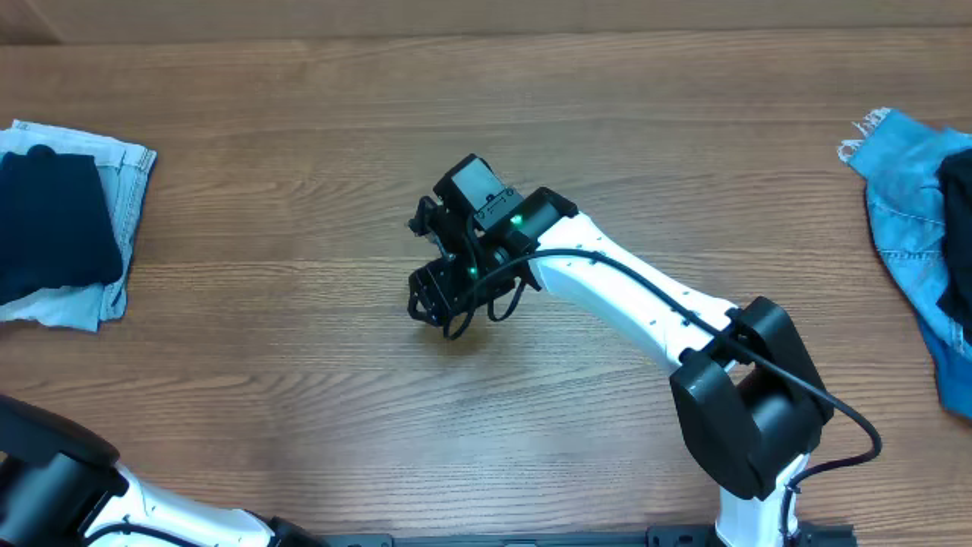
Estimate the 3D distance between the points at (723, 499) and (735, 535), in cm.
6.1
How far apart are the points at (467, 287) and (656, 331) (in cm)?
28.9
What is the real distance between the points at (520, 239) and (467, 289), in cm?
16.6
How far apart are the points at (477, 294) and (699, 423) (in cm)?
32.7
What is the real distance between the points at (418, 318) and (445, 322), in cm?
6.1
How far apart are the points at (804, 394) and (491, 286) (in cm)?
33.7
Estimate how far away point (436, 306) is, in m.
0.755
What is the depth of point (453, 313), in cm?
73.8
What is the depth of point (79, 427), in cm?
52.1
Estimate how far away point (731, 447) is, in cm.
46.5
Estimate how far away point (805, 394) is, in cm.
48.4
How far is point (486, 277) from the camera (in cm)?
72.2
